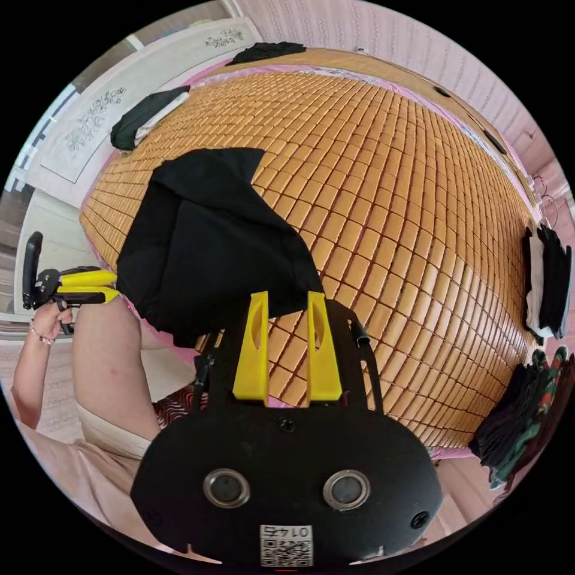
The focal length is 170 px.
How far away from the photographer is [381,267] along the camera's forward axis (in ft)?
0.613

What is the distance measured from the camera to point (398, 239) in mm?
187

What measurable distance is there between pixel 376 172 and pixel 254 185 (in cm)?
19.2

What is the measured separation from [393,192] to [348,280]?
0.161m

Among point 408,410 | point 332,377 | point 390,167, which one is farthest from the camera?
point 390,167

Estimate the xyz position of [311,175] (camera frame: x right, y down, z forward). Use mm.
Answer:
(34, -177, 214)

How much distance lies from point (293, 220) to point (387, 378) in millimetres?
237

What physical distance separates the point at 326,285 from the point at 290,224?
9.1cm

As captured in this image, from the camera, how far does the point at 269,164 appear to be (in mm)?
223

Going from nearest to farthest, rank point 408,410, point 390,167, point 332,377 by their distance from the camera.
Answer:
point 332,377 < point 408,410 < point 390,167

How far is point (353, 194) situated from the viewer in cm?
20.1

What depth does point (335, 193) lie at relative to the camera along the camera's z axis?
20.4 centimetres

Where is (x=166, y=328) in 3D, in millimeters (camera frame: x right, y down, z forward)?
(-183, 51, 209)

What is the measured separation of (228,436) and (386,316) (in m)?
0.198

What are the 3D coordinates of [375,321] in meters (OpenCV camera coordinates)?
(0.103, 0.033, 0.182)

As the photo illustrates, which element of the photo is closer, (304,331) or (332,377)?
(332,377)

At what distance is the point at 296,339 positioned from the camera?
0.190m

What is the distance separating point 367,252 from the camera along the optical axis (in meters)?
0.191

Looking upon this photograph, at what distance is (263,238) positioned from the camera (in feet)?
0.667

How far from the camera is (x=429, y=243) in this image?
179mm

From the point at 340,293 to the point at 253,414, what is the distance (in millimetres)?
167

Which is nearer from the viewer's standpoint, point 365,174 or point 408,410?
point 408,410

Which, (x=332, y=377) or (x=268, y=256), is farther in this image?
(x=268, y=256)
